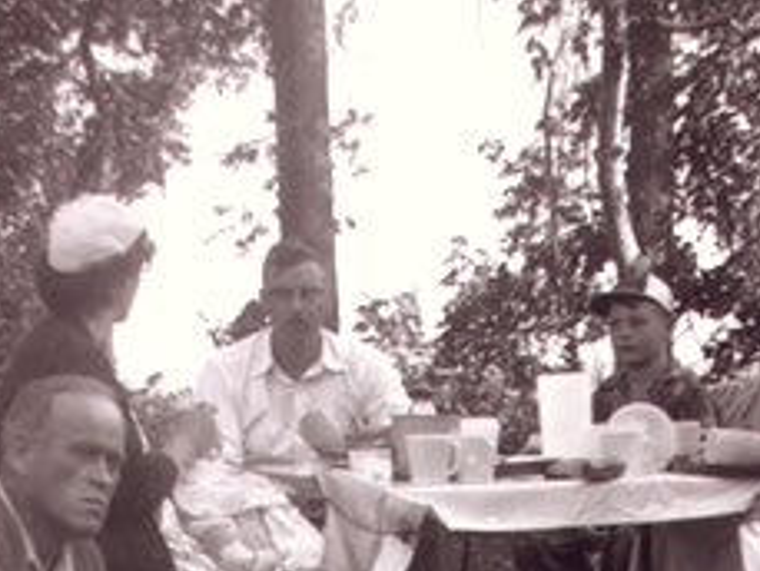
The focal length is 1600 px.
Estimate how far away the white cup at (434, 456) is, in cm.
405.9
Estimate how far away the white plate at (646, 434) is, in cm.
419.5
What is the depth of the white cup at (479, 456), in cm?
408.6
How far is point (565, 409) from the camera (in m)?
4.211
